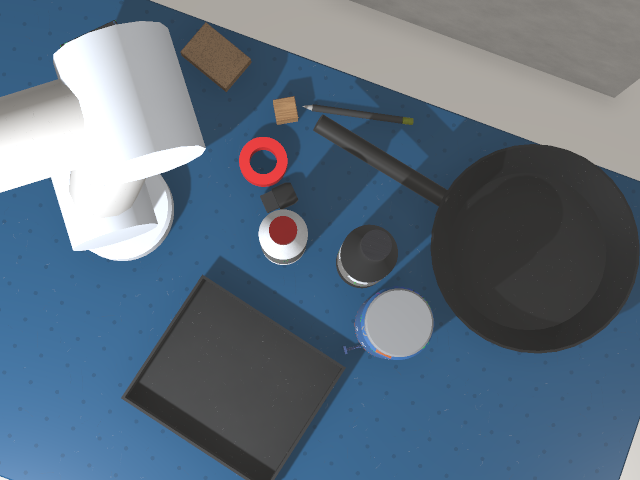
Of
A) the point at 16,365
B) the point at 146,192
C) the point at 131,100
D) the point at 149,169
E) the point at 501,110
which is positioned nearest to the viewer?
the point at 131,100

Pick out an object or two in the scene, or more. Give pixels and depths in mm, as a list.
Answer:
- tray (233, 382): 1324 mm
- plug (279, 197): 1331 mm

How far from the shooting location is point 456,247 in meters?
1.345

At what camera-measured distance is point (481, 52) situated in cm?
222.0

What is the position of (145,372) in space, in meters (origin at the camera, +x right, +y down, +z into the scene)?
(-0.201, 0.153, 1.322)

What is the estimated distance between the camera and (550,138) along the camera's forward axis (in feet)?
7.242

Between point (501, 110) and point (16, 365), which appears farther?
point (501, 110)

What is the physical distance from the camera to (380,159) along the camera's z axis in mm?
1295

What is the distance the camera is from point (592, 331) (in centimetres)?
130.2

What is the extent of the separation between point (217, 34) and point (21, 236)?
0.329m

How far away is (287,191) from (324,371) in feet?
0.700

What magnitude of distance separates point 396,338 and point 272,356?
7.59 inches

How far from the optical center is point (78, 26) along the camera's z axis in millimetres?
1362

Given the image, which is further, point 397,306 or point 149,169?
point 397,306

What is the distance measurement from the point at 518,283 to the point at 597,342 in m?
0.116

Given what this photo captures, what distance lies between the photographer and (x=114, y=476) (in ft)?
4.308

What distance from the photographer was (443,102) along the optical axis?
2208 millimetres

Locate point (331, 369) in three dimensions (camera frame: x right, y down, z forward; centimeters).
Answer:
(1.3, 15.0, 132.8)
